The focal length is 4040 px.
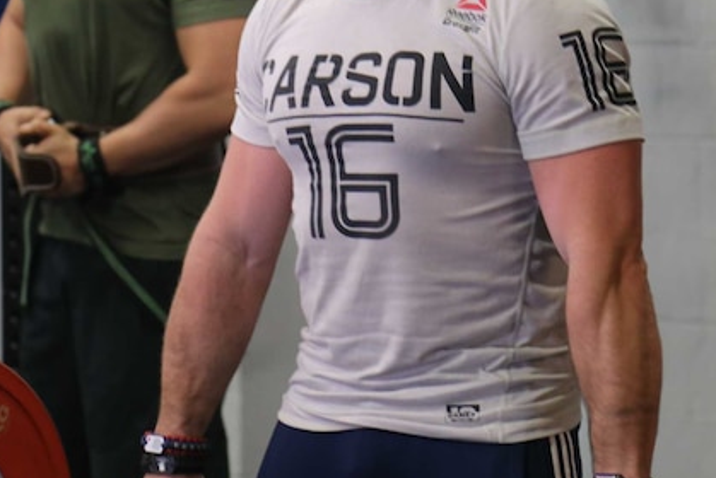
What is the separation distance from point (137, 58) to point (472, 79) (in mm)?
2154

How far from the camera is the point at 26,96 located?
6178 mm

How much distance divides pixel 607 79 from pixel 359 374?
15.3 inches

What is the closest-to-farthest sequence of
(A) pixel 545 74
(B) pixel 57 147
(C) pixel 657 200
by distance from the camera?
1. (A) pixel 545 74
2. (B) pixel 57 147
3. (C) pixel 657 200

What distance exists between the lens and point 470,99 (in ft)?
12.1

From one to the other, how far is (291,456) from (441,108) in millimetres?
434

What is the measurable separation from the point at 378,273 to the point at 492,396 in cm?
16

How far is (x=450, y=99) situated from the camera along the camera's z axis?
369 centimetres

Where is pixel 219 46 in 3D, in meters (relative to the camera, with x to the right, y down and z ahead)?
(-0.19, -0.27, 5.66)

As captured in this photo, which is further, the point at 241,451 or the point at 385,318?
the point at 241,451

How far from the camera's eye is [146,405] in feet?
18.9

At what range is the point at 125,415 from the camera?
18.9ft

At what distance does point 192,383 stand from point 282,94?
40 centimetres

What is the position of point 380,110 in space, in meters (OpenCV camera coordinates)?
(0.02, -0.12, 3.73)

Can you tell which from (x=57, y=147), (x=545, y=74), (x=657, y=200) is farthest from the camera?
(x=657, y=200)

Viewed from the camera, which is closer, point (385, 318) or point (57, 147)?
point (385, 318)

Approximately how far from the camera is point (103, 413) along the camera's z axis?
18.9ft

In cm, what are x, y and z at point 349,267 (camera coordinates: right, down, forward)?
(-1, 3, 385)

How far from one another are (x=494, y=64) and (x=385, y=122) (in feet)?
0.38

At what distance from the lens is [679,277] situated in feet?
24.1

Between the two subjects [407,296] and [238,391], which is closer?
[407,296]

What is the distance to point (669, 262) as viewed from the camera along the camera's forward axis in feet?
24.1

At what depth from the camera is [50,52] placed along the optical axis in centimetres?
587
